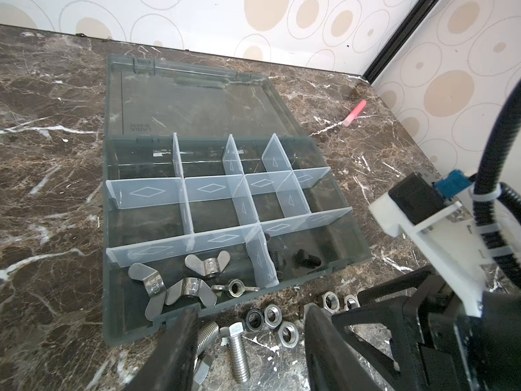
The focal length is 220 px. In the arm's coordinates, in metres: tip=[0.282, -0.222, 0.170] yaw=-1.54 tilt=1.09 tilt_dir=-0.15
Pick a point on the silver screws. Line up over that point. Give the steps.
Silver screws: at (237, 352)
Where the gripper would land: (196, 341)
Offset right in the picture ~ 0.039 m
Offset up in the picture ~ -0.009 m
Picture right, in the arm's axes = (cos(yaw), sin(yaw)) = (cos(-1.54), sin(-1.54)) = (0.031, -1.000)
Picture up, in the arm's axes = (-sin(yaw), cos(yaw)) = (1.000, 0.031)
Move = offset right * picture right + offset up * picture up = 0.039 * (0.031, -1.000) + (-0.009) * (1.000, 0.031) = (-0.008, -0.039) m
Goal = tip + move = (0.282, -0.222) + (-0.008, -0.039) = (0.274, -0.261) m
Distance to move = sqrt((-0.008)**2 + (-0.039)**2) = 0.040 m
Already lined up (within 0.02 m)? 0.040 >= 0.02, so no
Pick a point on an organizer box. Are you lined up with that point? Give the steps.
Organizer box: at (358, 243)
Where the gripper would land: (196, 341)
Offset right in the picture ~ 0.197 m
Offset up in the picture ~ 0.104 m
Picture right, in the arm's axes = (cos(yaw), sin(yaw)) = (cos(-1.54), sin(-1.54)) = (0.031, -1.000)
Picture up, in the arm's axes = (-sin(yaw), cos(yaw)) = (1.000, 0.031)
Move = offset right * picture right + offset up * picture up = 0.197 * (0.031, -1.000) + 0.104 * (1.000, 0.031) = (0.110, -0.194) m
Goal = tip + move = (0.282, -0.222) + (0.110, -0.194) = (0.392, -0.416) m
Distance to move = sqrt(0.110**2 + (-0.194)**2) = 0.223 m
Lined up (within 0.02 m)? 0.223 >= 0.02, so no
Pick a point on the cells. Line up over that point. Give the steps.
Cells: at (211, 217)
Where the gripper would land: (196, 341)
Offset right in the picture ~ 0.001 m
Offset up in the picture ~ 0.130 m
Picture right, in the arm's axes = (cos(yaw), sin(yaw)) = (cos(-1.54), sin(-1.54)) = (0.031, -1.000)
Picture up, in the arm's axes = (-sin(yaw), cos(yaw)) = (1.000, 0.031)
Move = offset right * picture right + offset up * picture up = 0.001 * (0.031, -1.000) + 0.130 * (1.000, 0.031) = (0.130, 0.003) m
Goal = tip + move = (0.282, -0.222) + (0.130, 0.003) = (0.412, -0.219) m
Distance to move = sqrt(0.130**2 + 0.003**2) = 0.130 m
Already lined up (within 0.02 m)? 0.130 >= 0.02, so no
